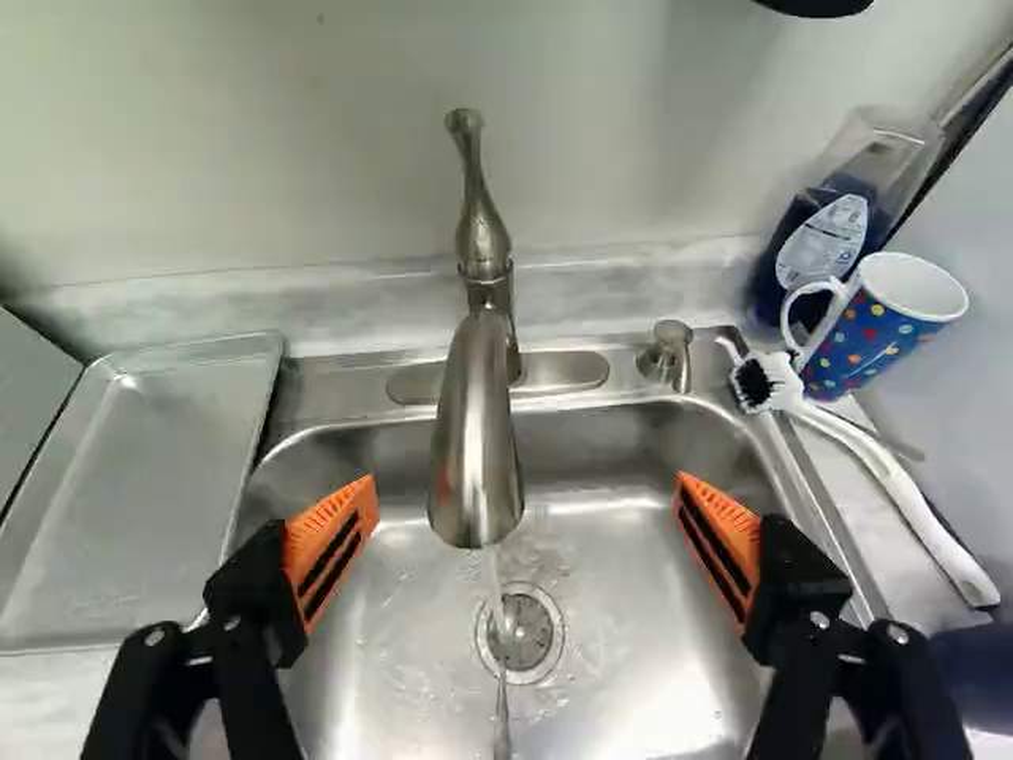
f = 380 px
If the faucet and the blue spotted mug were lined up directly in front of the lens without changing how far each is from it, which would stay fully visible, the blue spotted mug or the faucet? the faucet
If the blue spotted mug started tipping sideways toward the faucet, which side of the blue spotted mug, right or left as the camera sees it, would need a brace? left
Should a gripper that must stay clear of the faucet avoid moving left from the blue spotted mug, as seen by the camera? yes
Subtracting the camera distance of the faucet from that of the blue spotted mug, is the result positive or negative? positive
